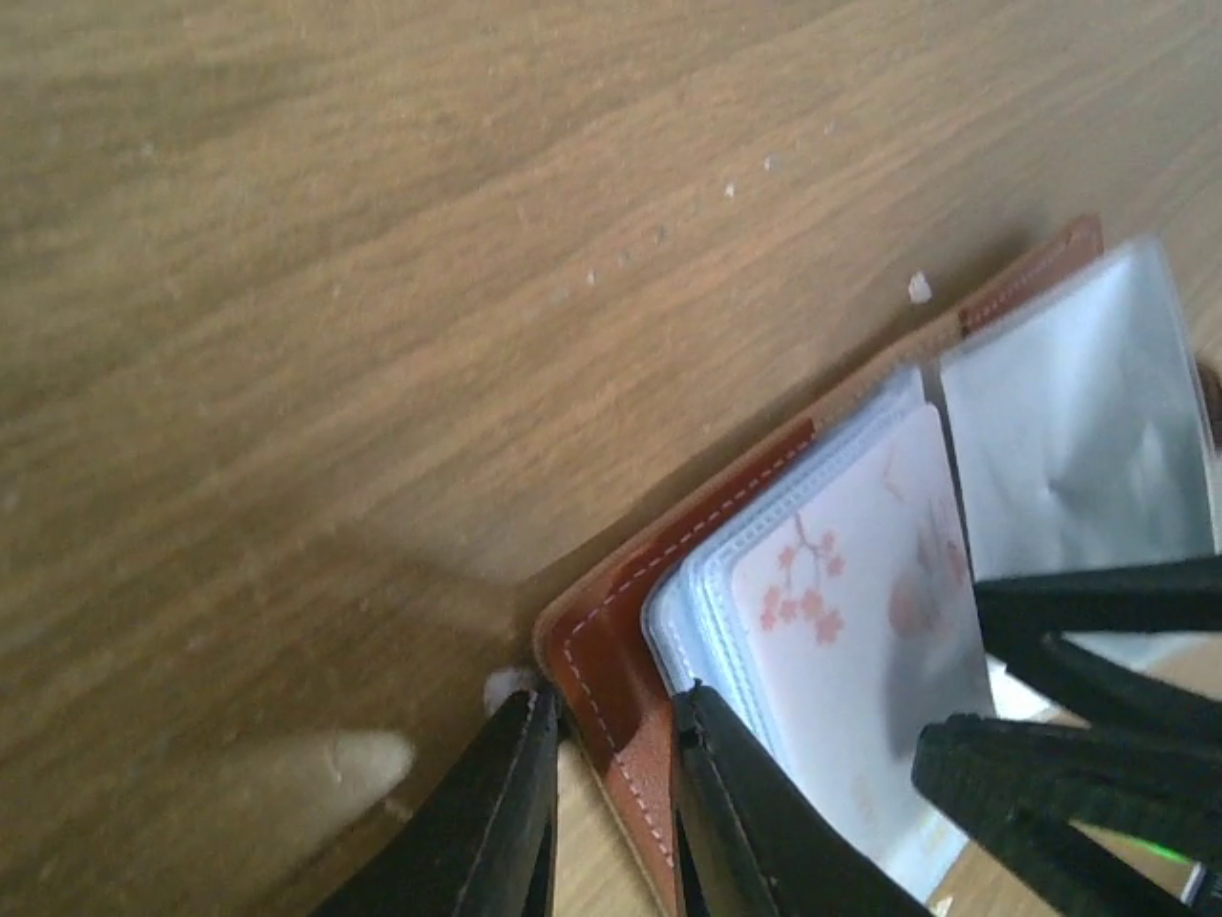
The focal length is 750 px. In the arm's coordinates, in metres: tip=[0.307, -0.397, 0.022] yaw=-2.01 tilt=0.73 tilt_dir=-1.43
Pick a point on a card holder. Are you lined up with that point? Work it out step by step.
Card holder: at (592, 648)
Where the gripper would land if lowered straight down: (598, 726)
Gap right in the picture ≈ -0.001 m
Gap up in the picture ≈ 0.011 m
Picture right, in the arm's axes = (cos(yaw), sin(yaw)) = (cos(-2.01), sin(-2.01)) = (-0.425, -0.905)
Picture up, in the arm's axes = (-sin(yaw), cos(yaw)) = (0.905, -0.425)
Move = gap right × picture right + gap up × picture up = -0.001 × (-0.425, -0.905) + 0.011 × (0.905, -0.425) = (0.010, -0.004) m
New position = tip + move = (0.307, -0.397) + (0.010, -0.004) = (0.317, -0.401) m
Length of the move = √(0.010² + (-0.004)²) = 0.011 m
Lined up (within 0.02 m)? 0.011 < 0.02, so yes
